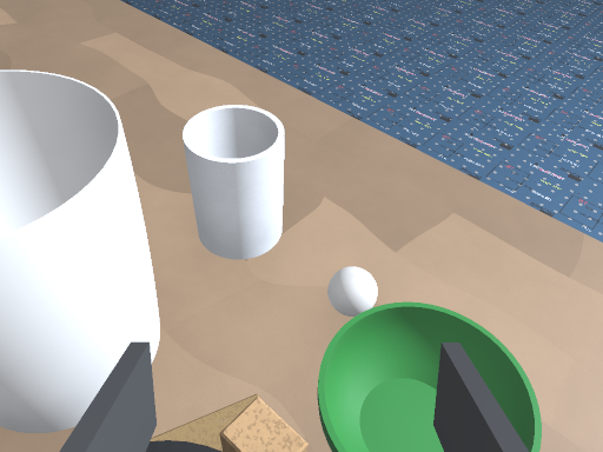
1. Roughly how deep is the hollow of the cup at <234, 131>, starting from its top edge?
6.5 centimetres
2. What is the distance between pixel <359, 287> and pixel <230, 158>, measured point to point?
10.9 centimetres
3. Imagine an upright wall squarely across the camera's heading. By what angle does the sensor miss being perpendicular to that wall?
45°
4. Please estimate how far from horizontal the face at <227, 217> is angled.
90°
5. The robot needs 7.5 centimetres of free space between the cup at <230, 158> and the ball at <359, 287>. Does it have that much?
nope
